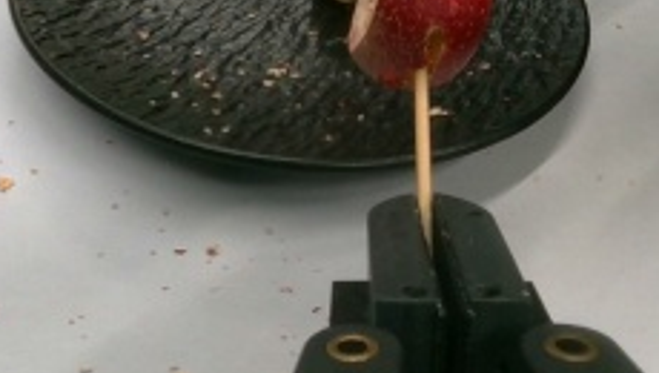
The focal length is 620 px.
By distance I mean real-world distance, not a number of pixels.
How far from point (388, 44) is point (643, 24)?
22.1cm

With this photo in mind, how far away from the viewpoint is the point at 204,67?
0.208 meters

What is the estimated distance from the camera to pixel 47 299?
6.35 inches

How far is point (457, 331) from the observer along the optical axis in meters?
0.078

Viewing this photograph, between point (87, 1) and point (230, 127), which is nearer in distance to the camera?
point (230, 127)

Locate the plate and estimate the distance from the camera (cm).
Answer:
(184, 27), 22.3 cm

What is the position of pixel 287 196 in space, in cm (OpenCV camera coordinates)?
(-1.2, 0.3, 19.0)

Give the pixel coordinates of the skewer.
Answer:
(419, 139)

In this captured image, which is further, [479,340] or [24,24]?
[24,24]

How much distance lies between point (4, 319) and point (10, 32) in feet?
0.395

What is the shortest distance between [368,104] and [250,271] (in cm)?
6.7

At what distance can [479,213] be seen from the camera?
98mm

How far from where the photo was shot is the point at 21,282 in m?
0.164

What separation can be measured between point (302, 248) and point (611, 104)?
13.7 cm

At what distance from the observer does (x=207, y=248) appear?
17.5 centimetres

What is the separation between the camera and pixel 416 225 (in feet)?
0.318

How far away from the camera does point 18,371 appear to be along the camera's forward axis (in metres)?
0.149

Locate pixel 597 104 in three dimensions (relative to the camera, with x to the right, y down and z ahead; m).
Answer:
(0.102, -0.031, 0.233)

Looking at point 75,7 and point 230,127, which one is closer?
point 230,127
